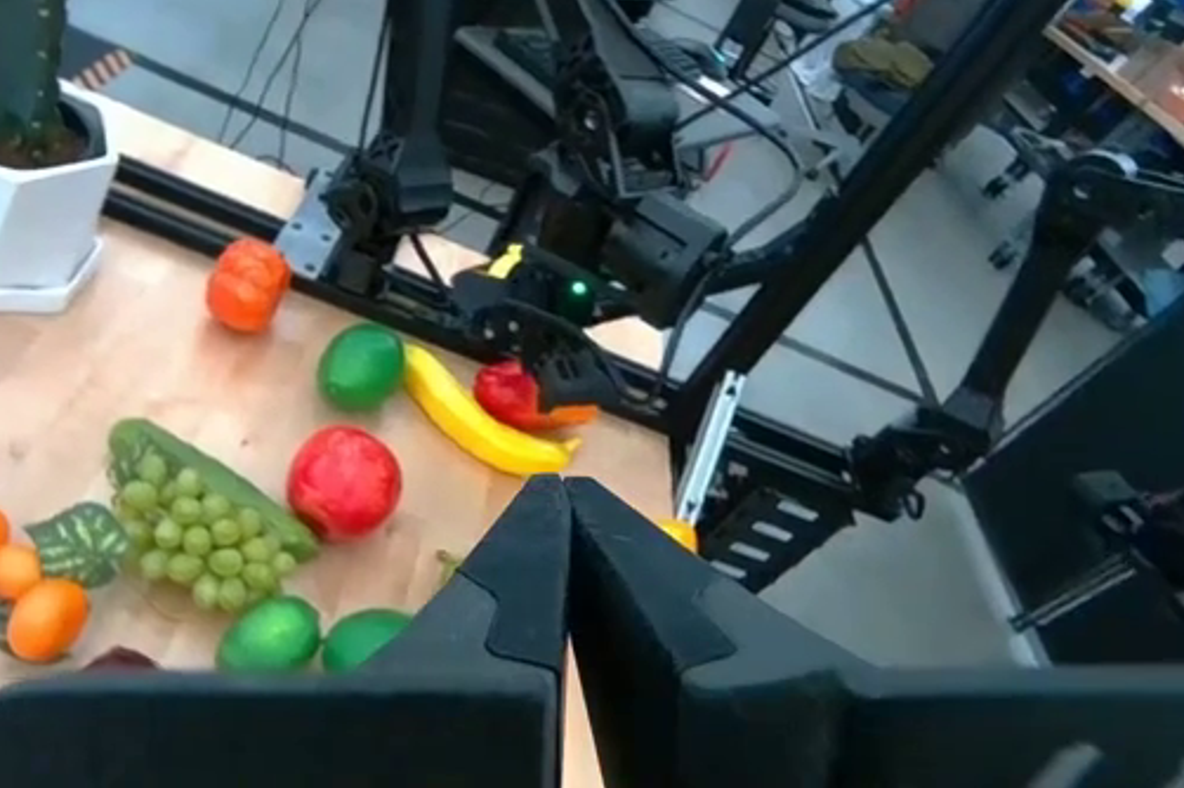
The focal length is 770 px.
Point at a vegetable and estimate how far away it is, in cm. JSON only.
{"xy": [345, 470], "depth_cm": 52.7}
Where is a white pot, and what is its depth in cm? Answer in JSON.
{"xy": [3, 241], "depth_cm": 53.3}
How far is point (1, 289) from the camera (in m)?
0.572
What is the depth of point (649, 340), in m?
0.897
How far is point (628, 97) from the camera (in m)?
0.475
